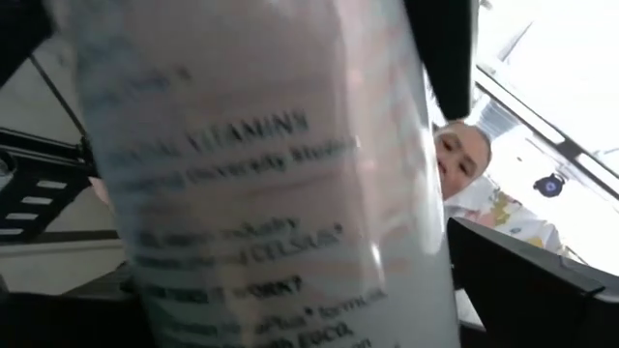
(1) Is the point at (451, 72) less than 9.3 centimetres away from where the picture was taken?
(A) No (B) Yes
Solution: B
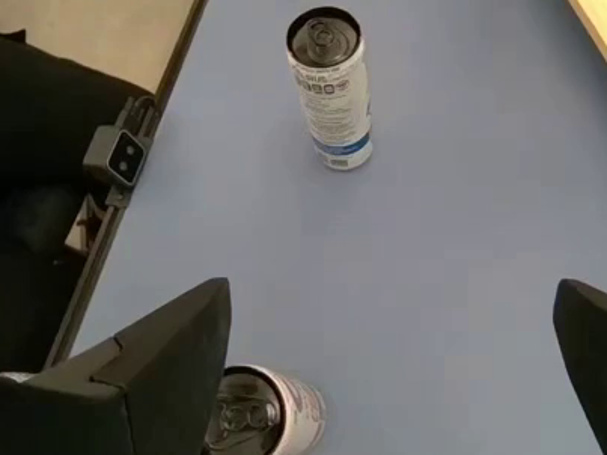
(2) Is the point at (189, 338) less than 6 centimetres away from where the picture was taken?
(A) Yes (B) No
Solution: B
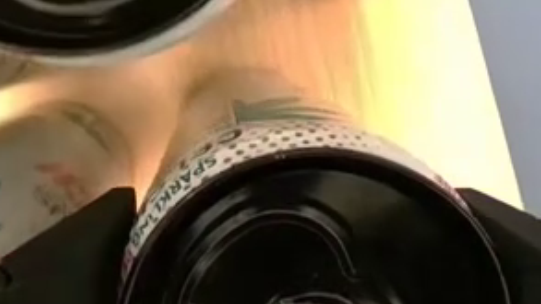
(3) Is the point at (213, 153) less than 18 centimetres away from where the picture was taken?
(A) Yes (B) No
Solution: A
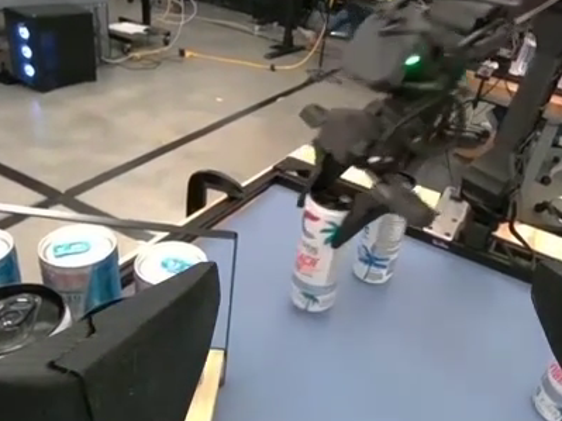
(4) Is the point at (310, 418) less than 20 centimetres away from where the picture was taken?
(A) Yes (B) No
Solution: B
